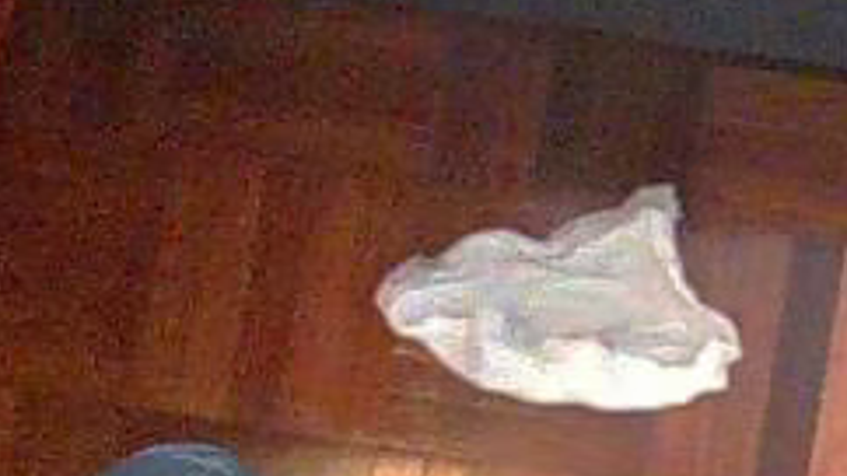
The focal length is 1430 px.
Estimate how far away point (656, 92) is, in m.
0.683
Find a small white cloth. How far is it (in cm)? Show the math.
Location: (586, 316)
Endpoints: (536, 239), (581, 404)
Size in pixels = √((581 − 536)² + (404 − 239)²) = 171 px
Real size ≈ 8.2 cm
Distance from the camera = focal length × real size ÷ size in pixels = 1430 × 8.2 ÷ 171 = 68.6 cm
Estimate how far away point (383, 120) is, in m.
0.692
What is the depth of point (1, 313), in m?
0.705
